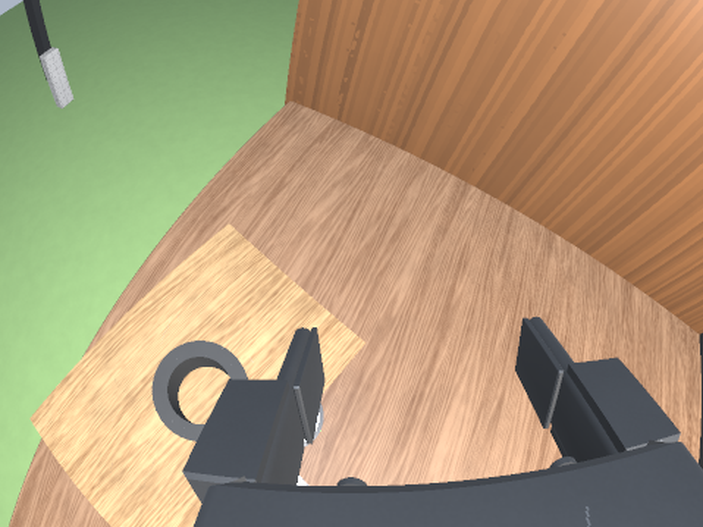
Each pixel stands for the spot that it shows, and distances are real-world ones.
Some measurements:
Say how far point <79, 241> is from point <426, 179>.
1334 mm

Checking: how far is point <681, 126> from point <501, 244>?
376 mm

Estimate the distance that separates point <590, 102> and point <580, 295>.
354 mm

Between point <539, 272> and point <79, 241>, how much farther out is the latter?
609 mm

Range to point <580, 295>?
604 mm

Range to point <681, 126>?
378 mm

